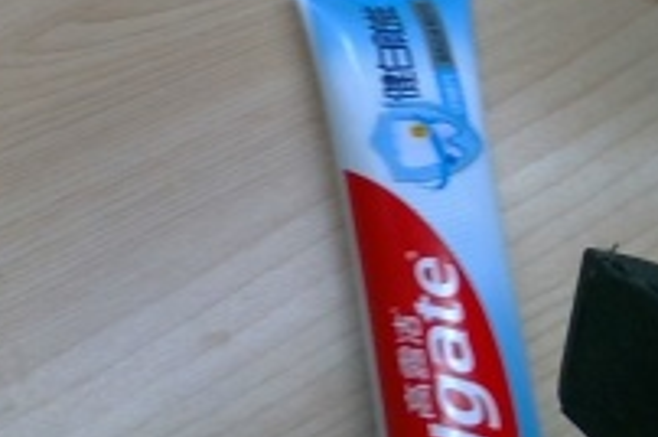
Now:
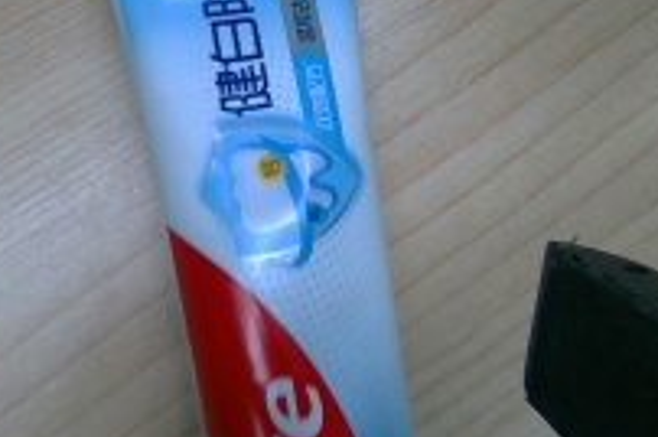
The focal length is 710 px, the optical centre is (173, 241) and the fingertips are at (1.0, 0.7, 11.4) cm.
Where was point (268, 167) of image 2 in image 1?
[417, 131]
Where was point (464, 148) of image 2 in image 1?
[551, 153]
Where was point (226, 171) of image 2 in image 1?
[388, 131]
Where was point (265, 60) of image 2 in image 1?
[415, 70]
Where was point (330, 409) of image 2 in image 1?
[463, 280]
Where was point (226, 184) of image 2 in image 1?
[387, 138]
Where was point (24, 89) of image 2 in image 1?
[235, 96]
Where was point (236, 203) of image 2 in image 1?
[394, 150]
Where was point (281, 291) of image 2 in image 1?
[427, 203]
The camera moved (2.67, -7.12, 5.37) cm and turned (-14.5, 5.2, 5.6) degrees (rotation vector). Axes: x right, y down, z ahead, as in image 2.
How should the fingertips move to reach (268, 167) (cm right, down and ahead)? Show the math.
Same point in image 1: (417, 131)
Lens distortion: small
Without the rotation = (417, 131) rotated by (14.5, -5.2, -5.6) degrees = (341, -81)
Shift in y = -81 - 167 = -248 px
Pixels from centre = -81 - 241 = -322 px
Depth = (focal length * move down - pixels from centre * move ahead) / shift = (710 * (-7.12) - (-322) * 5.37) / (-248) = (-5055.2 - (-1729.14)) / (-248) = -3326.06 / (-248) = 13.4 cm
Right of the camera = (x - centre x) * depth / focal length = (268 - 173) * 13.4 / 710 = 1.8 cm
Down from the camera = (y - centre y) * depth / focal length = (167 - 241) * 13.4 / 710 = -1.4 cm
From the fingertips = (right, down, depth) - fingertips = (1.8, -1.4, 13.4) - (1.0, 0.7, 11.4) = (0.8, -2.1, 2.0) cm
Between the fingers? no
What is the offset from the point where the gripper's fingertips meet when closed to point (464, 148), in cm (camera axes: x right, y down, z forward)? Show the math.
Same point in image 1: (551, 153)
Lens distortion: small
Without the rotation = (551, 153) rotated by (14.5, -5.2, -5.6) degrees = (476, -67)
Shift in y = -67 - 148 = -215 px
Pixels from centre = -67 - 241 = -308 px
Depth = (focal length * move down - pixels from centre * move ahead) / shift = (710 * (-7.12) - (-308) * 5.37) / (-215) = (-5055.2 - (-1653.96)) / (-215) = -3401.24 / (-215) = 15.8 cm
Right of the camera = (x - centre x) * depth / focal length = (464 - 173) * 15.8 / 710 = 6.5 cm
Down from the camera = (y - centre y) * depth / focal length = (148 - 241) * 15.8 / 710 = -2.1 cm
From the fingertips = (right, down, depth) - fingertips = (6.5, -2.1, 15.8) - (1.0, 0.7, 11.4) = (5.5, -2.8, 4.4) cm
Between the fingers? no
